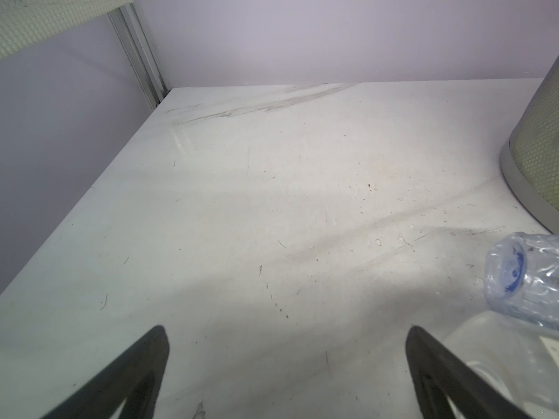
Which is the more distant of the spot at pixel 328,229 and the spot at pixel 499,74? Tell me briefly. Answer: That's the spot at pixel 499,74.
What's the depth to the spot at pixel 185,367? Roughly is fine. Tell me briefly. Answer: 15 cm or so.
camera to the spot at pixel 38,213 distance pls
Roughly is fine. Tell me briefly. Answer: Roughly 24 cm from the viewpoint.
Looking at this photo, what's the depth of the spot at pixel 461,301? Roughly is fine. Tell me briefly. Answer: 15 cm.
Estimate the distance between the camera and the spot at pixel 322,82. Roughly is fine. Tell me briefly. Answer: Its depth is about 40 cm.
The spot at pixel 435,392 is how far from the camera? Roughly is fine. Tell me briefly. Answer: Maybe 8 cm.
Could you work out the distance between the spot at pixel 322,82 and the spot at pixel 461,301? Roughly is fine. Tell me briefly. Answer: It comes to 36 cm.
